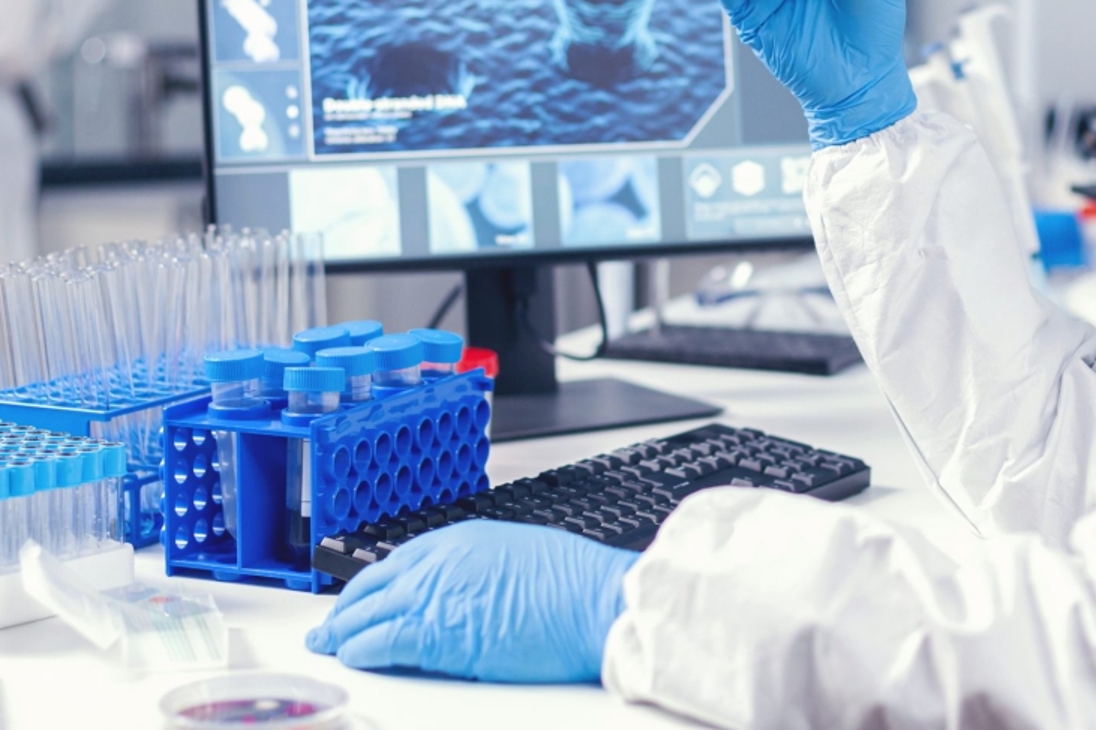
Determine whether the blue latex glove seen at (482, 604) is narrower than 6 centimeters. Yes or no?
No
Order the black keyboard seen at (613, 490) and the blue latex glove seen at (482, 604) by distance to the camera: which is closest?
The blue latex glove, by the look of it.
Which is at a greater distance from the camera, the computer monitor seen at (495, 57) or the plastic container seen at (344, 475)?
I'd go with the computer monitor.
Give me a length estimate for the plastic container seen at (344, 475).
19.7 centimeters, roughly.
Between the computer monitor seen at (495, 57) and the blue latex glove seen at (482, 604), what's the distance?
About 62.2 centimeters, straight-line.
